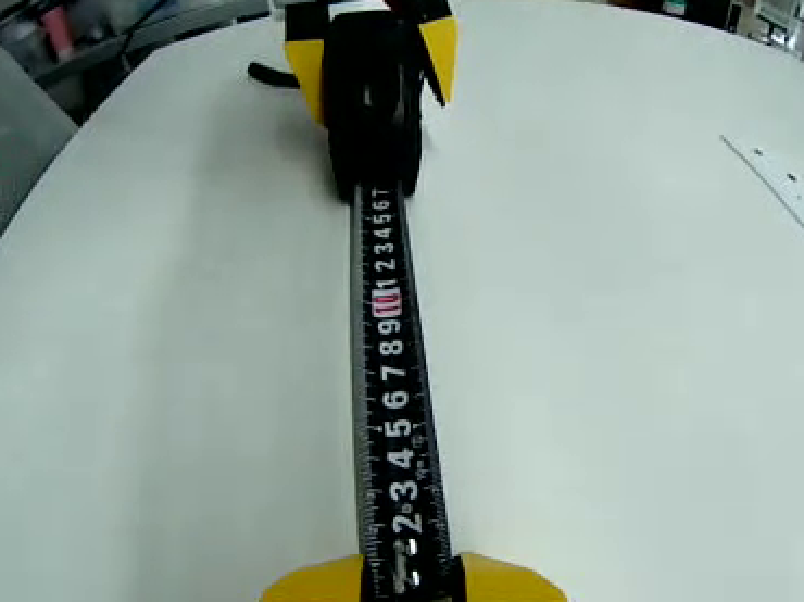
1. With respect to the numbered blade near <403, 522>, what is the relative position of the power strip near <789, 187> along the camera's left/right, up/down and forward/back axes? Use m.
0.281 metres right; 0.165 metres up; 0.126 metres forward
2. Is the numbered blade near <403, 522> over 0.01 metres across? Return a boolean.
true
